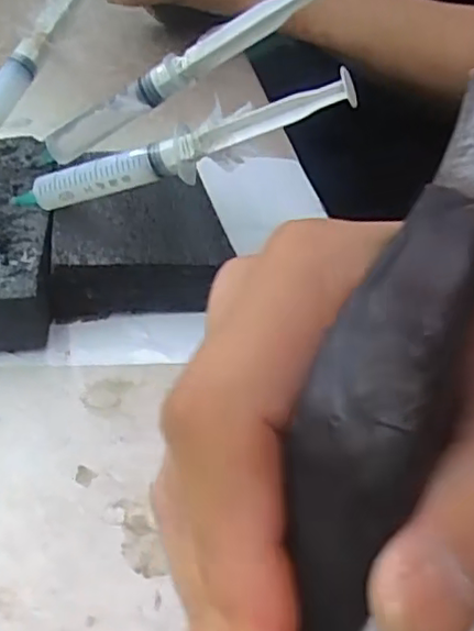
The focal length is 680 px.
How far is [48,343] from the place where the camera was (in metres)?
0.31

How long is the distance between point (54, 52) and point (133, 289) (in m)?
0.14

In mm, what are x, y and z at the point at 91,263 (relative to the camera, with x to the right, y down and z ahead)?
(-66, -24, 309)

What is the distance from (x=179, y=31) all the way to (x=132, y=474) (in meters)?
0.43

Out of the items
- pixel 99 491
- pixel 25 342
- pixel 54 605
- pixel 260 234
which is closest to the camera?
pixel 54 605

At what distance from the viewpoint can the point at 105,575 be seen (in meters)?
0.25

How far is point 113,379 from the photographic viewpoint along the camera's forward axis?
307mm

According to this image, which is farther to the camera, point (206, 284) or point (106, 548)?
point (206, 284)

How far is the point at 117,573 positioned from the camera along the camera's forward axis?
0.25 m

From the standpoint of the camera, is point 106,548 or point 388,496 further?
point 106,548

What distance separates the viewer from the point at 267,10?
0.973 ft

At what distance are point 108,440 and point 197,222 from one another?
11.7 centimetres

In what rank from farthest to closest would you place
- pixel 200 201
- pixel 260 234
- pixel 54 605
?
pixel 260 234
pixel 200 201
pixel 54 605

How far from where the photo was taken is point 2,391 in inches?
11.56

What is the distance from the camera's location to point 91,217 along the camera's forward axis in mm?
330

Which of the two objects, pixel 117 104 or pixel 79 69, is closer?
pixel 117 104

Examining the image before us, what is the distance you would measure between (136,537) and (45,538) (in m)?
0.03

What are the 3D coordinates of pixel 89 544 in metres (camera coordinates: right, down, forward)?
(-0.054, 0.084, 0.253)

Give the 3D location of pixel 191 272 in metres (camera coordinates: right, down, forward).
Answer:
(-0.021, -0.020, 0.320)

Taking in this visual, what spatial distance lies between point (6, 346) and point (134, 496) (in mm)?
93

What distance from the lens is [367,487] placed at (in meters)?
0.12

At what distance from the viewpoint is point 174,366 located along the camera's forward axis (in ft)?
1.03

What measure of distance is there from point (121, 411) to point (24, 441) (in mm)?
42
